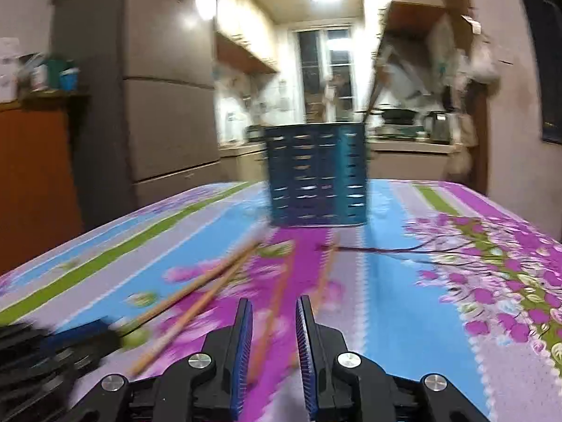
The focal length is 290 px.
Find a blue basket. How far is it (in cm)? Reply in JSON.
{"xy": [315, 162], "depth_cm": 37.1}
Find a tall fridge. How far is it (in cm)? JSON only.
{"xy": [128, 22], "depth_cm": 68.5}
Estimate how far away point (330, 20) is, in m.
2.864
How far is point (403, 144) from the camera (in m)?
1.441
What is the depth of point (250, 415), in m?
0.122
